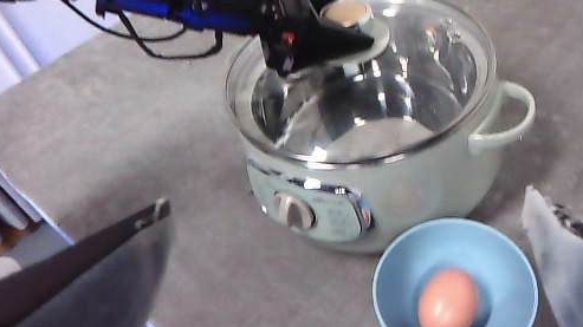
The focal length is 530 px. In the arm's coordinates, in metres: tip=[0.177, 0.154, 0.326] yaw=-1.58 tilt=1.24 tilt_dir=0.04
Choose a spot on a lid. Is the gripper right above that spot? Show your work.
Lid: at (418, 78)
Going straight down, the gripper lands: below the picture
Error right in the picture: about 0.037 m
Error up in the picture: about 0.365 m
Picture right, in the arm's axes = (cos(yaw), sin(yaw)) = (cos(-1.58), sin(-1.58)) = (-0.009, -1.000)
Picture up, in the arm's axes = (-sin(yaw), cos(yaw)) = (1.000, -0.009)
Move = error right * picture right + error up * picture up = 0.037 * (-0.009, -1.000) + 0.365 * (1.000, -0.009) = (0.365, -0.040) m
Target = tip + move = (0.177, 0.154) + (0.365, -0.040) = (0.542, 0.114) m
Length of the move = sqrt(0.365^2 + (-0.040)^2) = 0.367 m
Lined up (within 0.02 m)? 0.367 >= 0.02, so no
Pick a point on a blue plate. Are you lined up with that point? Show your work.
Blue plate: at (393, 302)
Going straight down, the gripper lands: below the picture
Error right in the picture: about -0.004 m
Error up in the picture: about 0.137 m
Picture right, in the arm's axes = (cos(yaw), sin(yaw)) = (cos(-1.58), sin(-1.58)) = (-0.009, -1.000)
Picture up, in the arm's axes = (-sin(yaw), cos(yaw)) = (1.000, -0.009)
Move = error right * picture right + error up * picture up = -0.004 * (-0.009, -1.000) + 0.137 * (1.000, -0.009) = (0.137, 0.003) m
Target = tip + move = (0.177, 0.154) + (0.137, 0.003) = (0.314, 0.157) m
Length of the move = sqrt(0.137^2 + 0.003^2) = 0.137 m
Lined up (within 0.02 m)? 0.137 >= 0.02, so no
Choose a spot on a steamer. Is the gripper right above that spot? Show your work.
Steamer: at (440, 172)
Going straight down, the gripper lands: below the picture
Error right in the picture: about 0.041 m
Error up in the picture: about 0.202 m
Picture right, in the arm's axes = (cos(yaw), sin(yaw)) = (cos(-1.58), sin(-1.58)) = (-0.009, -1.000)
Picture up, in the arm's axes = (-sin(yaw), cos(yaw)) = (1.000, -0.009)
Move = error right * picture right + error up * picture up = 0.041 * (-0.009, -1.000) + 0.202 * (1.000, -0.009) = (0.202, -0.043) m
Target = tip + move = (0.177, 0.154) + (0.202, -0.043) = (0.379, 0.111) m
Length of the move = sqrt(0.202^2 + (-0.043)^2) = 0.207 m
Lined up (within 0.02 m)? 0.207 >= 0.02, so no
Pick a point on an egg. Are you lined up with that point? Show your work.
Egg: at (447, 302)
Going straight down, the gripper lands: below the picture
Error right in the picture: about 0.037 m
Error up in the picture: about 0.129 m
Picture right, in the arm's axes = (cos(yaw), sin(yaw)) = (cos(-1.58), sin(-1.58)) = (-0.009, -1.000)
Picture up, in the arm's axes = (-sin(yaw), cos(yaw)) = (1.000, -0.009)
Move = error right * picture right + error up * picture up = 0.037 * (-0.009, -1.000) + 0.129 * (1.000, -0.009) = (0.129, -0.038) m
Target = tip + move = (0.177, 0.154) + (0.129, -0.038) = (0.306, 0.116) m
Length of the move = sqrt(0.129^2 + (-0.038)^2) = 0.134 m
Lined up (within 0.02 m)? 0.134 >= 0.02, so no
